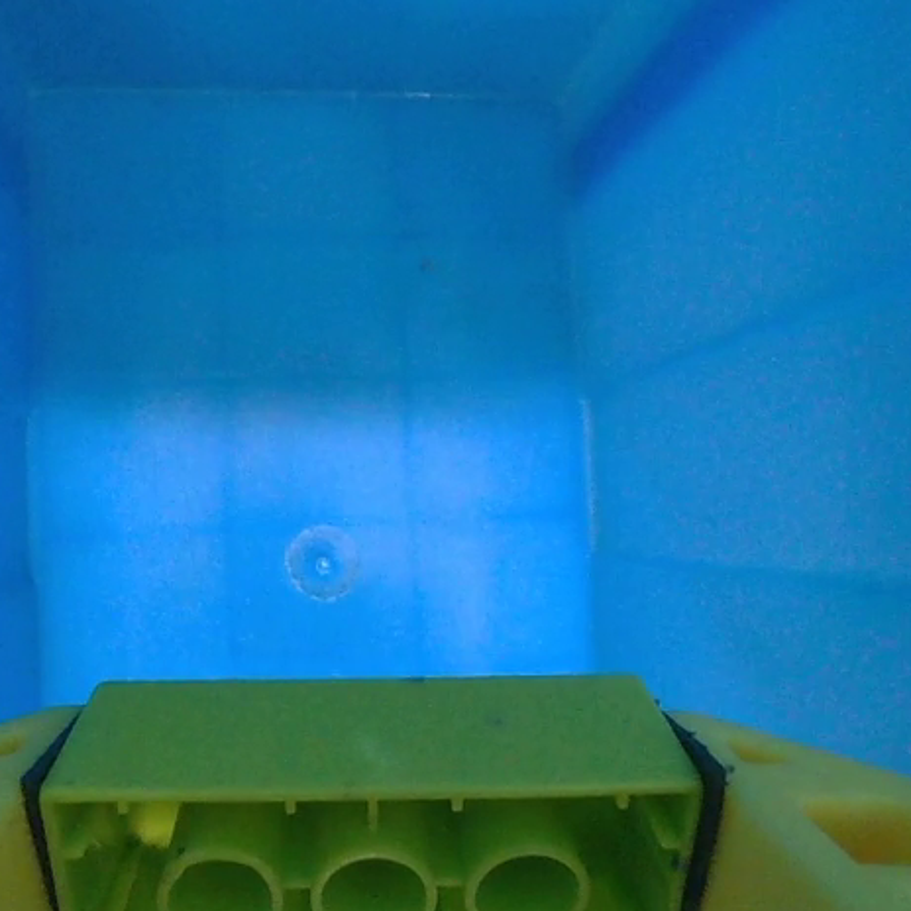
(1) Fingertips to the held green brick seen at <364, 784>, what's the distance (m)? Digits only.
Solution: 0.023
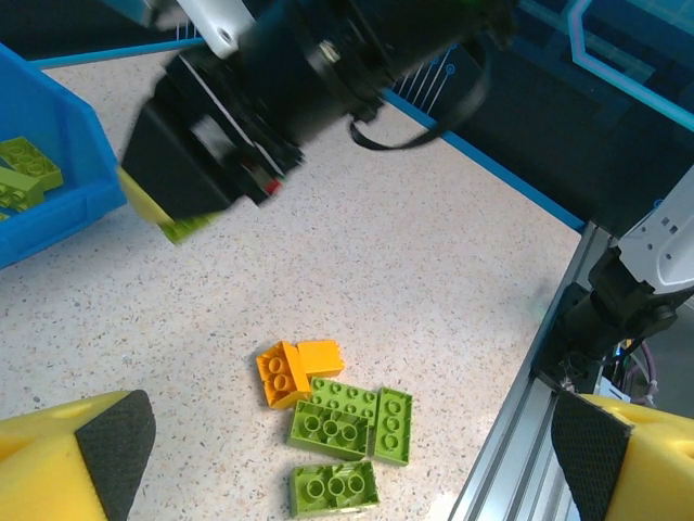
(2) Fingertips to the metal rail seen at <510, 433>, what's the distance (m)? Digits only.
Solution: 0.389
